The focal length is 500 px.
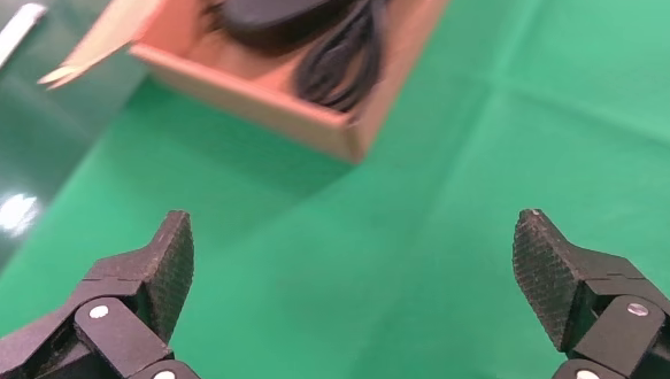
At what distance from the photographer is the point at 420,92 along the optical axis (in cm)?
34.8

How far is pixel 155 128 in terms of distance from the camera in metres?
0.393

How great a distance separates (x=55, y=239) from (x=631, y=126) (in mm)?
408

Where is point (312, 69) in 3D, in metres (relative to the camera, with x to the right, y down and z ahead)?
(-0.017, -0.085, 0.356)

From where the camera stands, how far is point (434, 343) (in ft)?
0.937

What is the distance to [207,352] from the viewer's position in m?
0.316

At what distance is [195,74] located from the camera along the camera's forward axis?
1.104 feet

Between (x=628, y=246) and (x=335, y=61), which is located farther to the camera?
(x=335, y=61)

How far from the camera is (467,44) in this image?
354 millimetres

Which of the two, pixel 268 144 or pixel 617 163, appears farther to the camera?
pixel 268 144

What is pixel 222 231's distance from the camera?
345 mm

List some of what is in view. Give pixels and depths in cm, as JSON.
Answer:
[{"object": "box", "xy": [249, 93], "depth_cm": 32.0}]

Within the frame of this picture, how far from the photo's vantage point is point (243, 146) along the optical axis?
36.6cm

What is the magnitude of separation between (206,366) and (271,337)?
47 millimetres

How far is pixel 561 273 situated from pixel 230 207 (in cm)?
25.9

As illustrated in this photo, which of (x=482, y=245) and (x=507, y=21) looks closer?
(x=482, y=245)

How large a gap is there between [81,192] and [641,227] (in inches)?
15.25

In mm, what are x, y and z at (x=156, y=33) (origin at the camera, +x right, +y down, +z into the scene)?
(-133, -116, 370)
